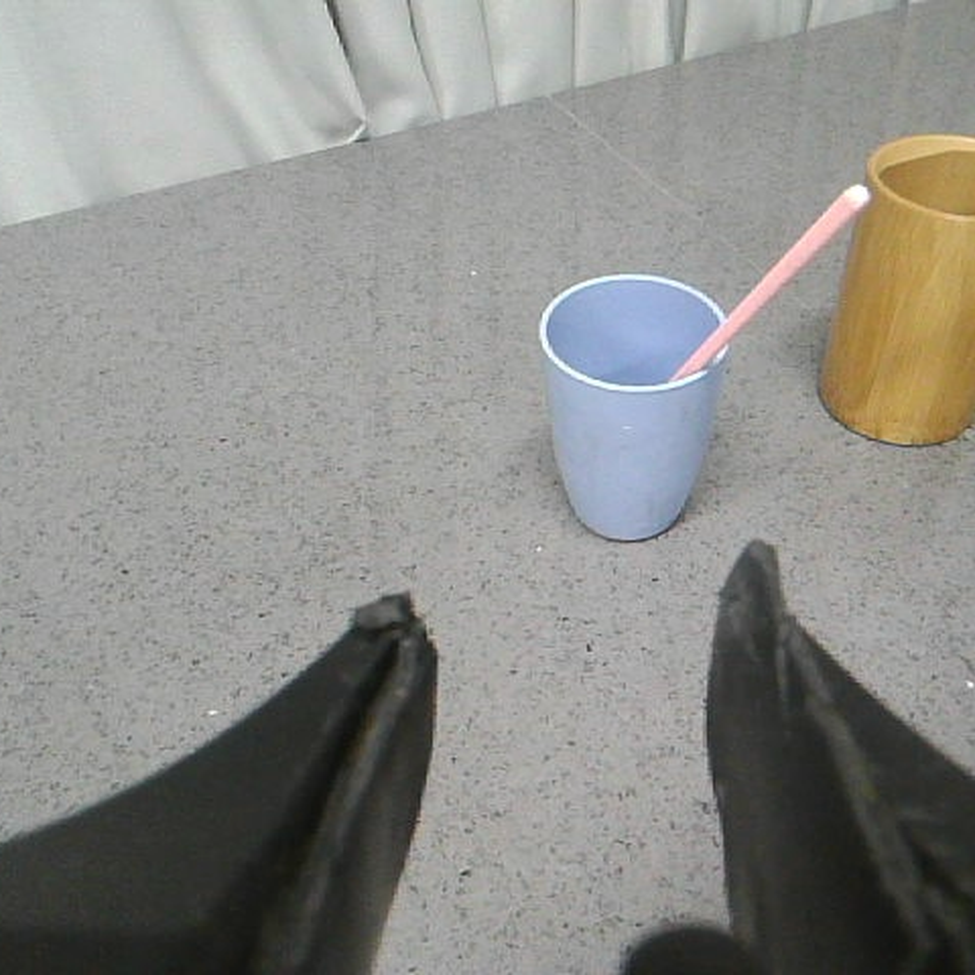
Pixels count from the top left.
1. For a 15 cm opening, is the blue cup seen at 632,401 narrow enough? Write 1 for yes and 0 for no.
1
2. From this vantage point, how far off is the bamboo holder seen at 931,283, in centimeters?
About 44.4 cm
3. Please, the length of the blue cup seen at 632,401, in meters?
About 0.118 m
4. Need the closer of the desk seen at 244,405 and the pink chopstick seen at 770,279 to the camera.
The pink chopstick
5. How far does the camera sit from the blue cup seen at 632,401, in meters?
About 0.384 m
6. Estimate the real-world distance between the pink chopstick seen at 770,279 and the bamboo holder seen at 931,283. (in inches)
About 5.4 in
